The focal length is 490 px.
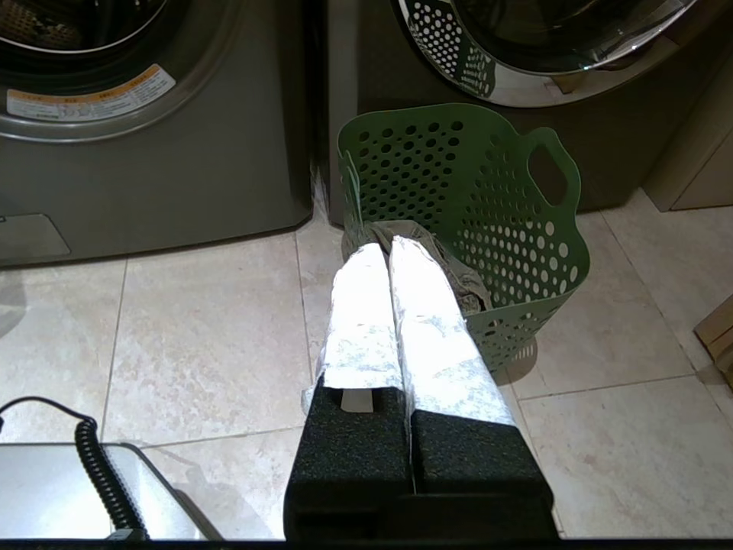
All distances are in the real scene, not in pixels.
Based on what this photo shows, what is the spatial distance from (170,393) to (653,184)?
3.708 feet

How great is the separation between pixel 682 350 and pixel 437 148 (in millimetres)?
602

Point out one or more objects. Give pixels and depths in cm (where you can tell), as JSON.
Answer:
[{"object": "basket", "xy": [467, 175], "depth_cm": 89.8}, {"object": "coiled black cable", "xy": [93, 474]}]

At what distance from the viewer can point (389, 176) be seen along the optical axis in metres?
0.883

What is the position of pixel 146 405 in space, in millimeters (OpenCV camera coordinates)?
(-370, 219, 808)

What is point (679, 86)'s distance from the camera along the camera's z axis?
87.6 cm

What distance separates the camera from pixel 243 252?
101.2cm

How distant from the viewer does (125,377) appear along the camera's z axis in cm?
83.4

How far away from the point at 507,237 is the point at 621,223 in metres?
0.470

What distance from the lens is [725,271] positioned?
1.069m

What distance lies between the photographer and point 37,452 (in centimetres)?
50.5

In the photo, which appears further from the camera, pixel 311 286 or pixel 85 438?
pixel 311 286

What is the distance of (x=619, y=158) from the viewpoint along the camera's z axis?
1.002m

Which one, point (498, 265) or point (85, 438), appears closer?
point (85, 438)

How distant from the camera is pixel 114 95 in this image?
2.399ft

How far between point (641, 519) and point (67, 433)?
91.2 centimetres

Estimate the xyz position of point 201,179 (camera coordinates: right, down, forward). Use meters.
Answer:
(-0.298, -0.171, 0.870)
